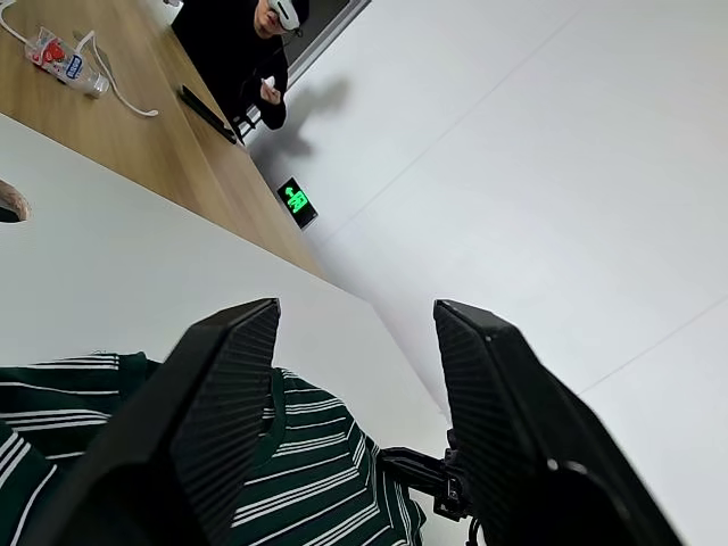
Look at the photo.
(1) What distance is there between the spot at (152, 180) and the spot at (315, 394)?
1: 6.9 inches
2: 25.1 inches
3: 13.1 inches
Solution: 3
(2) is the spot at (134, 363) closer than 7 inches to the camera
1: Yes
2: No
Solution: 2
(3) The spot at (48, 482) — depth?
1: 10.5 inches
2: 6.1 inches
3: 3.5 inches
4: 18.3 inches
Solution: 2
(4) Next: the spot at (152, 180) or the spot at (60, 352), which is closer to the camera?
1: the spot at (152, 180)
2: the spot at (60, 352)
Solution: 2
